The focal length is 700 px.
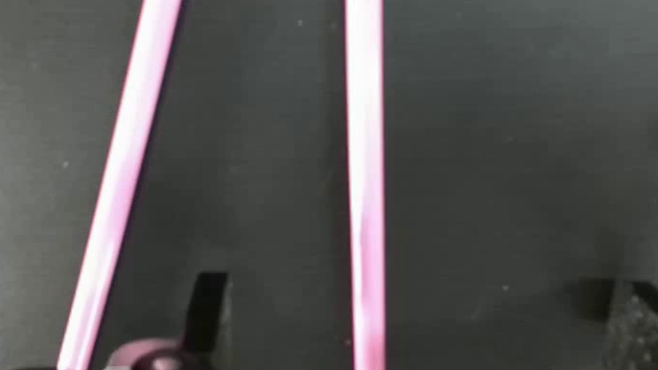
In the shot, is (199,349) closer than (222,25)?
Yes

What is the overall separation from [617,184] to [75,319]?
133 mm

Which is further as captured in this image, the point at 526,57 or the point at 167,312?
the point at 167,312

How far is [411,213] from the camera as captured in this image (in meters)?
0.163

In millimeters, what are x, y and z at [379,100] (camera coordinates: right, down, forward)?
(11, -18, 156)

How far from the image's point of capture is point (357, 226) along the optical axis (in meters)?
0.163

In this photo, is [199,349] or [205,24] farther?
[205,24]

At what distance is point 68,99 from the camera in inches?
6.26

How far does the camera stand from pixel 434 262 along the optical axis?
16.6 cm

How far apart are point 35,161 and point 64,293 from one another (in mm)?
34

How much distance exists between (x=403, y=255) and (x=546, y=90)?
1.89 inches

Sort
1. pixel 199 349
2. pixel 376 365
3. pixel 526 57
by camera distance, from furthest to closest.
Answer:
pixel 376 365 → pixel 526 57 → pixel 199 349

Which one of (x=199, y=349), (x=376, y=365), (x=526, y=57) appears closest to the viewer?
(x=199, y=349)

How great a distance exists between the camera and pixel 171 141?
0.528 feet

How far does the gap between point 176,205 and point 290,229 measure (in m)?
0.028

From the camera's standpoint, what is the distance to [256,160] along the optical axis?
0.161 metres

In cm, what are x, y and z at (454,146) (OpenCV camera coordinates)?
(2.8, -0.8, 15.9)

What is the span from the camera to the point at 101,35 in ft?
0.508

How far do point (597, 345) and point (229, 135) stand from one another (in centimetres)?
10.0

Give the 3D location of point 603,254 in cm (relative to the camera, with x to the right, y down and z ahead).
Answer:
(6.2, 1.6, 16.4)

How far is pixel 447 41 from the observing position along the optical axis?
153 millimetres

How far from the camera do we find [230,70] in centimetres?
15.6
